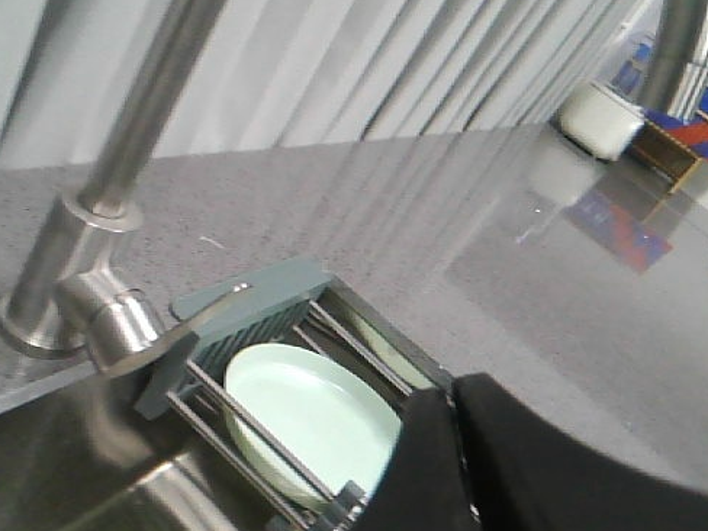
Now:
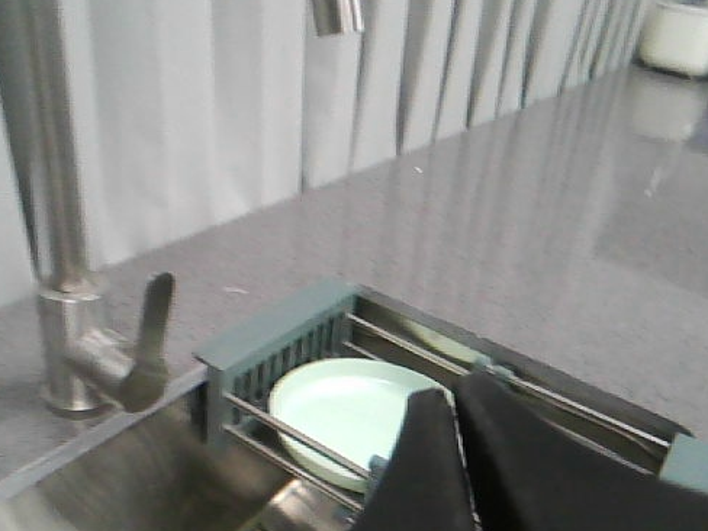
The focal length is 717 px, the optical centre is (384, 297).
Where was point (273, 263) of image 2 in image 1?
[253, 225]
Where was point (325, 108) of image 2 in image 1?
[327, 72]
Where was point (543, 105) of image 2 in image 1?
[478, 135]
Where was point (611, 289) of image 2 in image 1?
[542, 356]
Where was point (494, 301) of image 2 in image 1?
[450, 337]
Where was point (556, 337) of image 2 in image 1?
hidden
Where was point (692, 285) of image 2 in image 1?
[602, 372]
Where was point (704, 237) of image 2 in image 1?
[609, 326]
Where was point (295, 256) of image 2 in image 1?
[273, 224]
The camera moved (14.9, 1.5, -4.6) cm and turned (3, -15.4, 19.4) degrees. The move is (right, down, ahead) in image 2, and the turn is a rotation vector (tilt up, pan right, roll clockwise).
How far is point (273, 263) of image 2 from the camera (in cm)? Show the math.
Same point in image 1: (253, 225)
Lens distortion: small
Corrected for the turn = (253, 225) rotated by (-3, 15.4, -19.4) degrees = (434, 278)
Shift in x = 434 - 273 = 161 px
Pixels from centre = 434 - 384 = 50 px
Depth = (focal length × move right - pixels from centre × move ahead) / shift = (717 × 14.9 - 50 × (-4.6)) / 161 = (10683.3 - (-230)) / 161 = 10913.3 / 161 = 67.8 cm
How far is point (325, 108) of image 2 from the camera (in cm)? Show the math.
Same point in image 1: (327, 72)
Lens distortion: small
Corrected for the turn = (327, 72) rotated by (-3, 15.4, -19.4) degrees = (452, 111)
Shift in x = 452 - 325 = 127 px
Pixels from centre = 452 - 384 = 68 px
Depth = (focal length × move right - pixels from centre × move ahead) / shift = (717 × 14.9 - 68 × (-4.6)) / 127 = (10683.3 - (-312.8)) / 127 = 10996.1 / 127 = 86.6 cm
